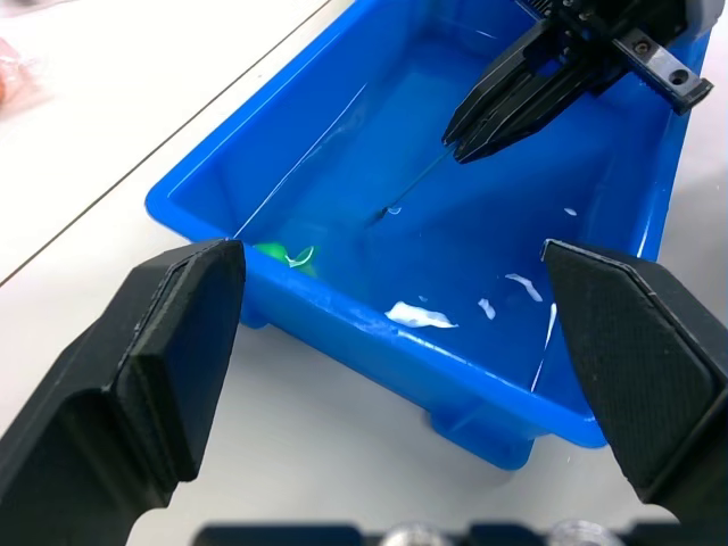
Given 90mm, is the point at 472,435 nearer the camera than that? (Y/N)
N
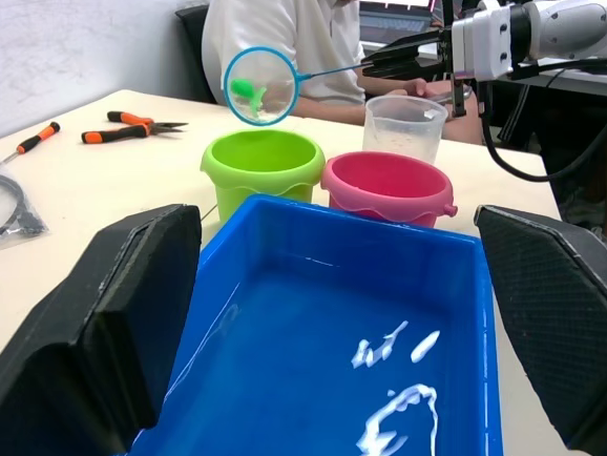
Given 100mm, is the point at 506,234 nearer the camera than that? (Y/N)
Y
